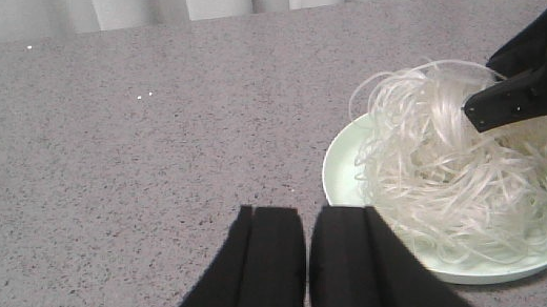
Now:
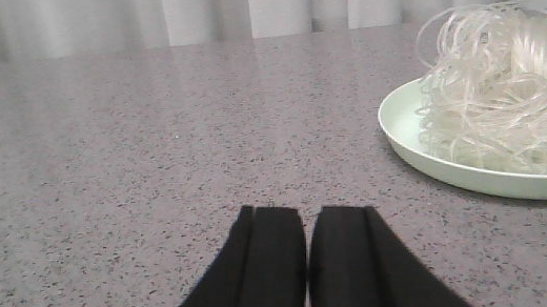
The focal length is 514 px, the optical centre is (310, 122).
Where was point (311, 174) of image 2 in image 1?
hidden
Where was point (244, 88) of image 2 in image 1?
[185, 105]
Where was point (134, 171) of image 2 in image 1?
[79, 236]
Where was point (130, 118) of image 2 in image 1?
[68, 151]
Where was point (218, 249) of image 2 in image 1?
out of view
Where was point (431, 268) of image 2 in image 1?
out of view
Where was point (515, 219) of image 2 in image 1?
hidden
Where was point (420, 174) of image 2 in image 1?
hidden
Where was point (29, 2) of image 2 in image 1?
out of view
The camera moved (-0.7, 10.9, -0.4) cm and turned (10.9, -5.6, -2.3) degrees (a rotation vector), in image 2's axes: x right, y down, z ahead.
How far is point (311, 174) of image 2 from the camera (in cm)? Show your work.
In image 1: hidden, so can't triangulate
Depth ≈ 33.3 cm
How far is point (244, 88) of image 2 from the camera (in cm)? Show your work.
In image 1: (185, 105)
Lens distortion: small
Corrected for the turn = (185, 105) rotated by (-10.9, 5.6, 2.3) degrees = (235, 199)
Parallax in y = 199 - 88 = 111 px
Pixels from centre = 199 - 122 = 77 px
Depth = (focal length × move down - pixels from centre × move ahead) / parallax = (514 × 10.9 - 77 × (-0.4)) / 111 = (5602.6 - (-30.8)) / 111 = 5633.4 / 111 = 50.8 cm
